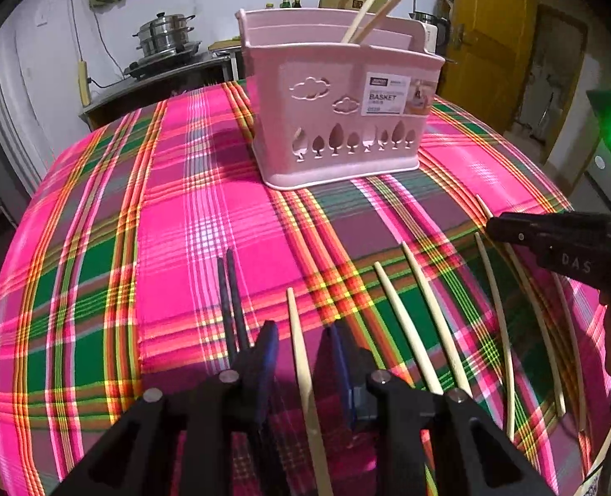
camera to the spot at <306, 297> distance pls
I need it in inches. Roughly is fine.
5 in
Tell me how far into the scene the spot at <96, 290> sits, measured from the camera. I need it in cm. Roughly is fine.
14 cm
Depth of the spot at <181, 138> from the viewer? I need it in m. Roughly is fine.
0.26 m
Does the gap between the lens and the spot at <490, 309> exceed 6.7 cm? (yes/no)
yes
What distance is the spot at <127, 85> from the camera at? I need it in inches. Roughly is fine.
29 in
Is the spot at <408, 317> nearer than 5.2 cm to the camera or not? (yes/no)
no
